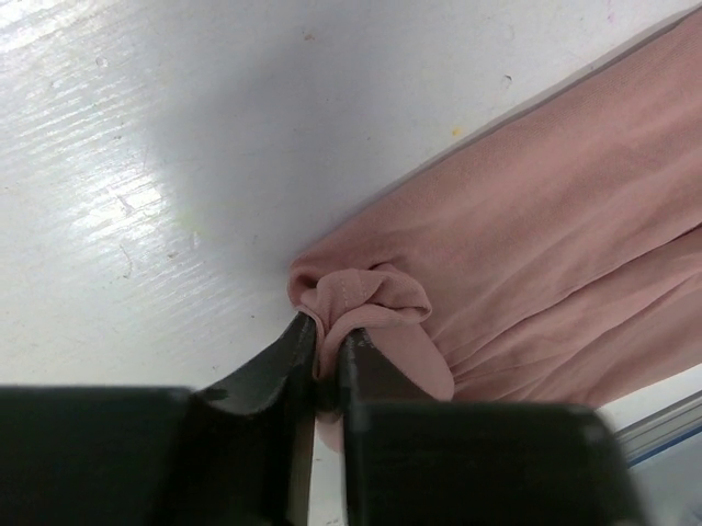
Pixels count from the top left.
[request] What's the approach distance from the fingertips to the pink cloth seen at (530, 271)? Tell me briefly.
[reply] 0.033m from the fingertips.
[request] do i go right to grab the pink cloth seen at (530, 271)?
[reply] yep
